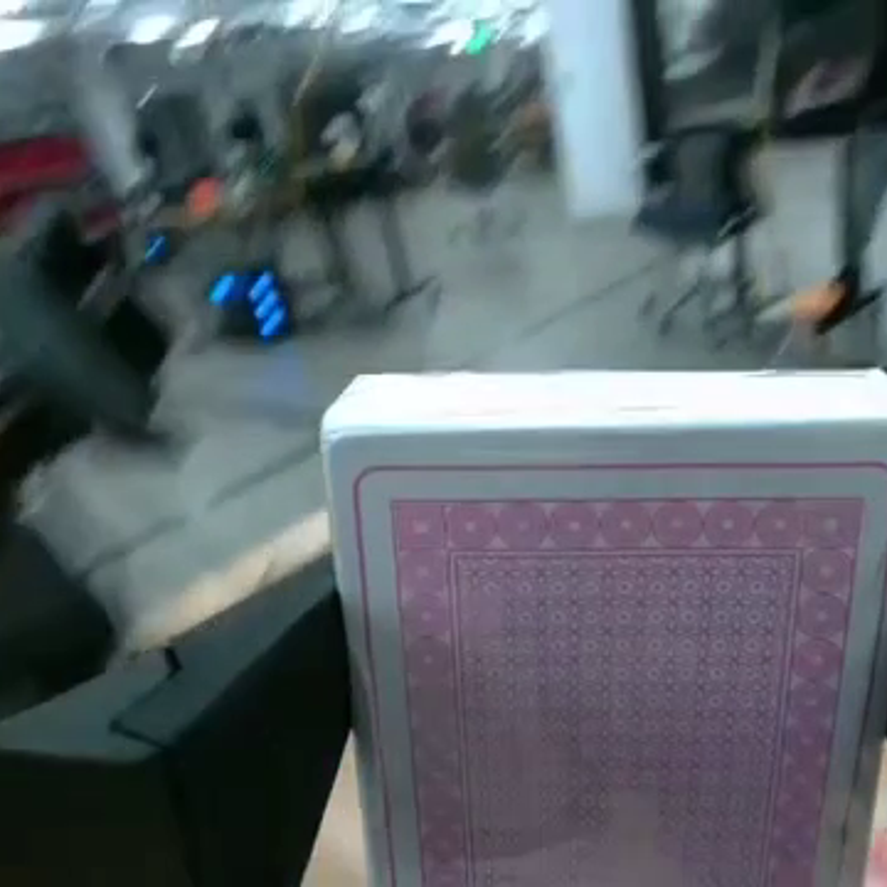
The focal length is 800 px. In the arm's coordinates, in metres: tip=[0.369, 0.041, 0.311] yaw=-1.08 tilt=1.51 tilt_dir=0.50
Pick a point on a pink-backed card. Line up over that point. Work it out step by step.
Pink-backed card: pixel (624, 550)
Going straight down, the gripper lands at: (617, 585)
Gap right in the image ≈ 0.002 m
Gap up in the image ≈ -0.015 m (measured in the arm's xy plane; from this camera angle, the point appears above the landing spot)
Image right, in the arm's axes = (cos(yaw), sin(yaw)) = (cos(-1.08), sin(-1.08)) = (0.471, -0.882)
Image up, in the arm's axes = (-sin(yaw), cos(yaw)) = (0.882, 0.471)
Move = gap right × image right + gap up × image up = 0.002 × (0.471, -0.882) + (-0.015) × (0.882, 0.471) = (-0.012, -0.009) m
Goal = tip + move = (0.369, 0.041) + (-0.012, -0.009) = (0.357, 0.032) m
Distance to move = √((-0.012)² + (-0.009)²) = 0.015 m
Already lined up (within 0.02 m)? 0.015 < 0.02, so yes
